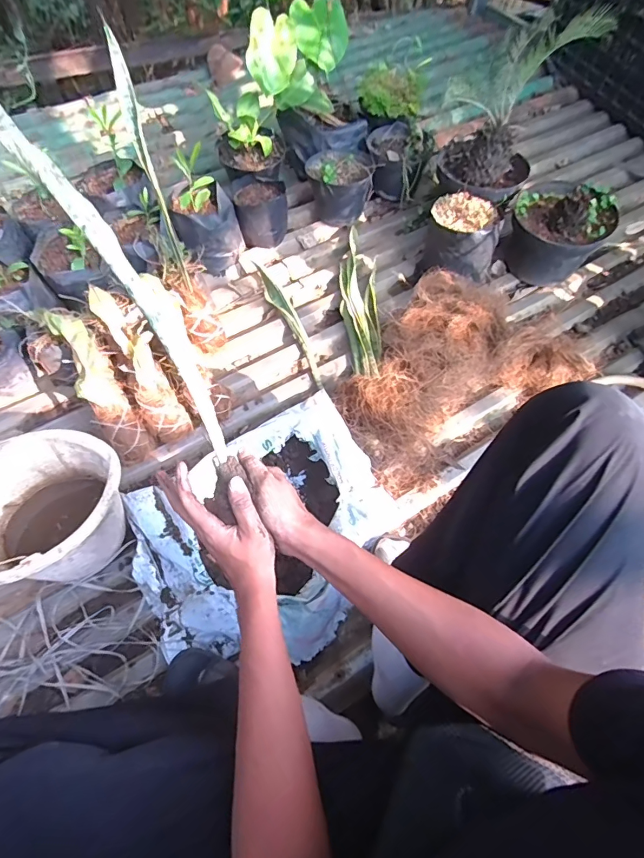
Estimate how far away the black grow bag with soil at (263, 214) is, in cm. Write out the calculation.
Opposite edges: (261, 181), (261, 248)
True span ≈ 16.9 cm
Span in the image = 248 - 181 = 67 px
Focal length ≈ 430 px
Depth = focal length * true span / span in the image = 430 * 16.9 / 67 = 108.5 cm
